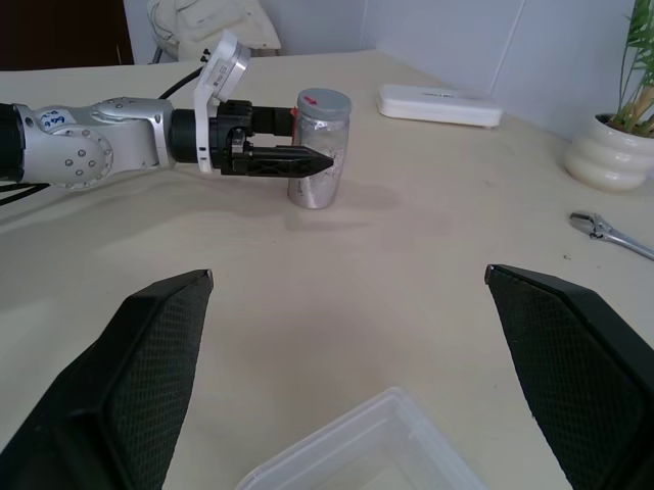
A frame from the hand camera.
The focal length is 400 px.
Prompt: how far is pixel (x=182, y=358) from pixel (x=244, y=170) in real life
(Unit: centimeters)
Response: About 28.5 centimeters, straight-line.

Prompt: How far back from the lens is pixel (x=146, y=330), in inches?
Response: 2.6 inches from the camera.

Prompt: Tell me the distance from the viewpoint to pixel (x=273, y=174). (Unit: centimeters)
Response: Approximately 35.6 centimeters.

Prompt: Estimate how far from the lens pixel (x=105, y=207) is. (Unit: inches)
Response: About 15.4 inches.

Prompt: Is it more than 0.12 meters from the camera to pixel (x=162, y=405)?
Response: No.

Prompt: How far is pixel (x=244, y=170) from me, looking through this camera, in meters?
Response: Approximately 0.350 meters.

